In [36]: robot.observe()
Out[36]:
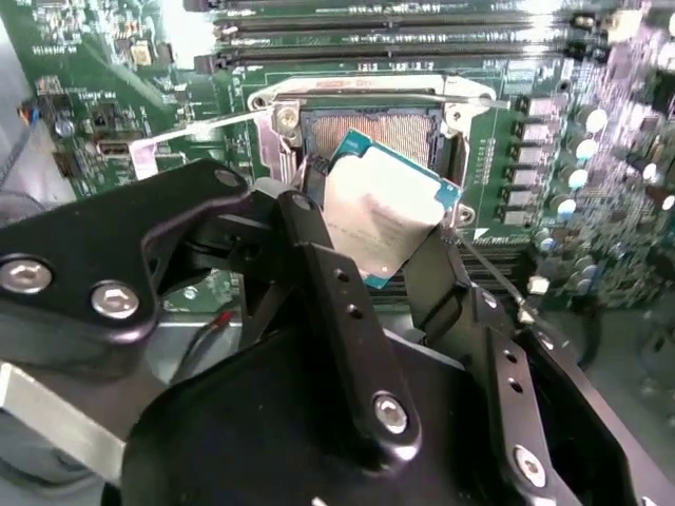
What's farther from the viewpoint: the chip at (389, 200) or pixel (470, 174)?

pixel (470, 174)

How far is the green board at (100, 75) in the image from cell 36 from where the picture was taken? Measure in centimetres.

17.1

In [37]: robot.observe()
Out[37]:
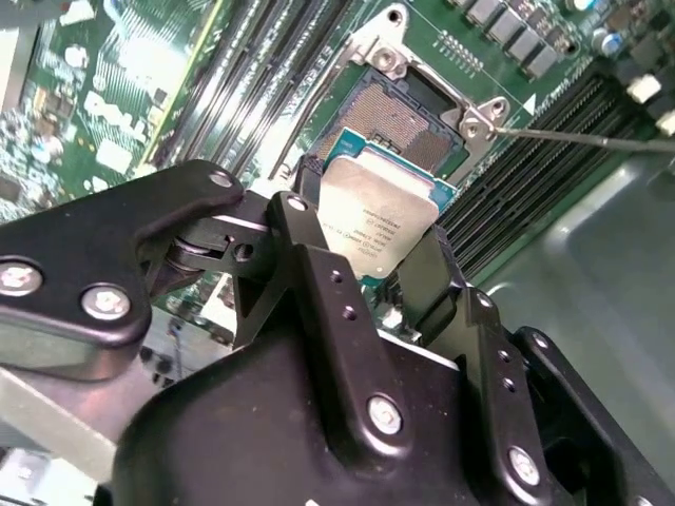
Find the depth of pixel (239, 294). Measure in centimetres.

11.0

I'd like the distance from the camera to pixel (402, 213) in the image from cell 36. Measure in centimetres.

15.0

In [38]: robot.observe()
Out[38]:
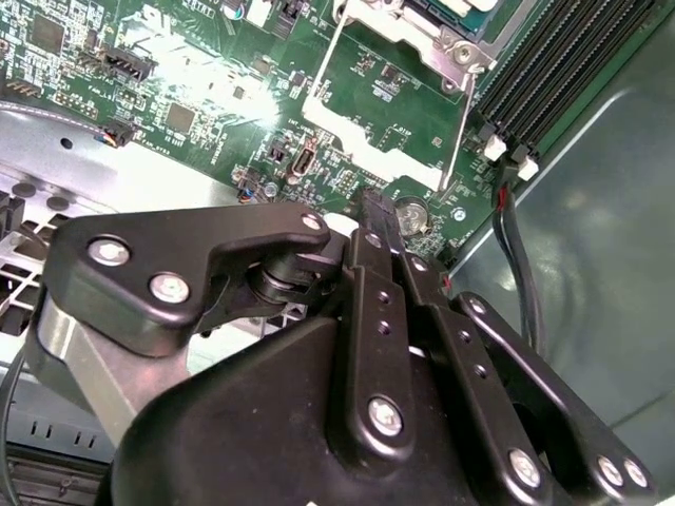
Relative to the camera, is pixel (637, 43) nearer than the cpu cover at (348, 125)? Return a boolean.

false

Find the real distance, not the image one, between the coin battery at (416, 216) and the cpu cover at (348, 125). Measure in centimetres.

8.8

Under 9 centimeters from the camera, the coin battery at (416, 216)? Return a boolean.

false

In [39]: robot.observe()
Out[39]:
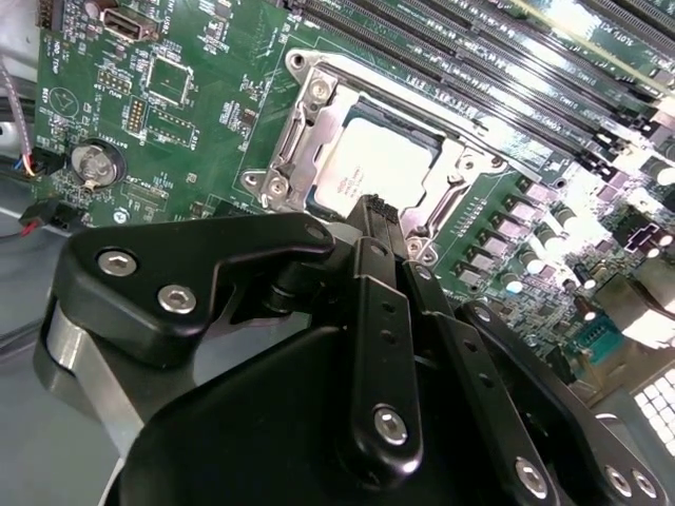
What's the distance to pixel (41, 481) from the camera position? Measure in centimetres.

12.6

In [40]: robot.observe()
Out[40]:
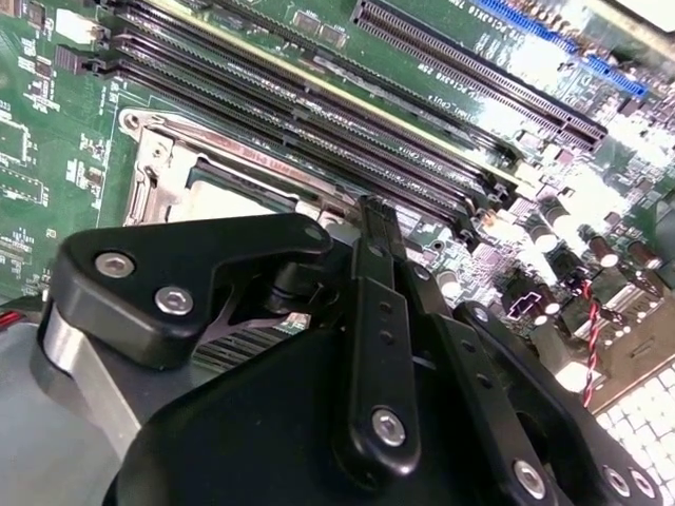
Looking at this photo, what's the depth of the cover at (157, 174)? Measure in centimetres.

15.9

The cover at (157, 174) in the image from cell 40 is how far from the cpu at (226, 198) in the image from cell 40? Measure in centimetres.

2.8

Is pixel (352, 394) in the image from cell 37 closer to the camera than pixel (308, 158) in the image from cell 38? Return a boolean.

true

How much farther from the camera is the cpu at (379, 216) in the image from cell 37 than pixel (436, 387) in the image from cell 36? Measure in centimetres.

6.2

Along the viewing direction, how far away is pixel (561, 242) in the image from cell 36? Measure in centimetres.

21.2

